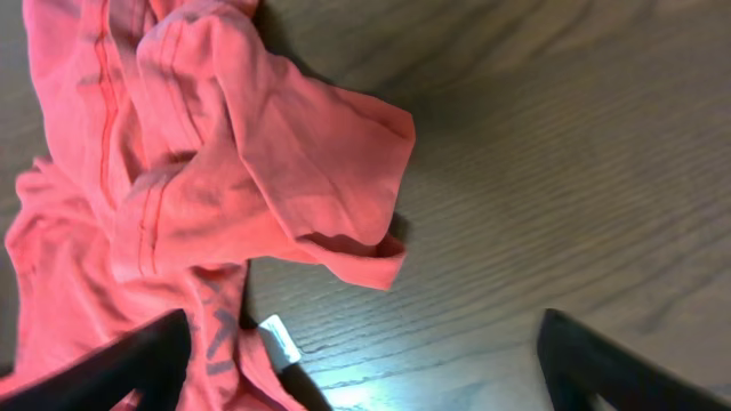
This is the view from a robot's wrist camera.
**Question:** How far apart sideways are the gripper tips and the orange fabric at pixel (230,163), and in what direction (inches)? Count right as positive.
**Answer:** -3.1

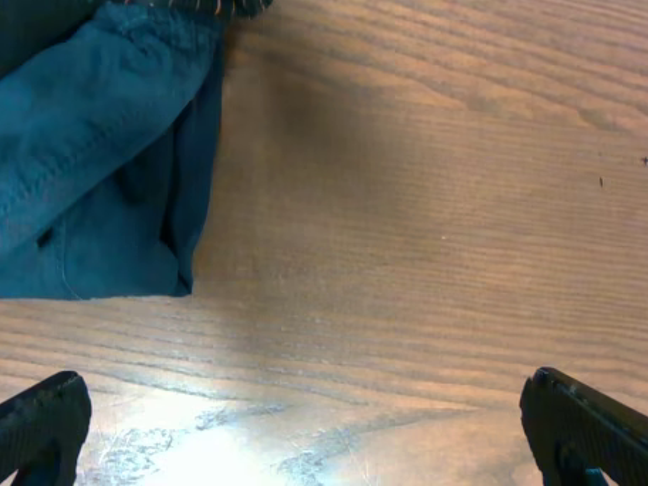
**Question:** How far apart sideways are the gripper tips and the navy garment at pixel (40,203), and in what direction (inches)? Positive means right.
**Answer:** -4.0

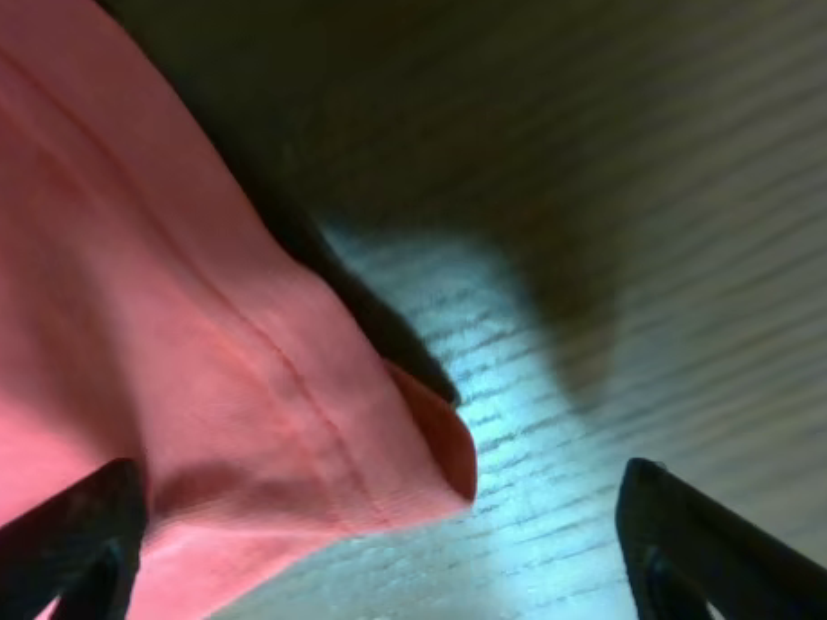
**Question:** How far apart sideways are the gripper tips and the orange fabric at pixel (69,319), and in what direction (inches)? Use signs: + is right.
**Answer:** -1.8

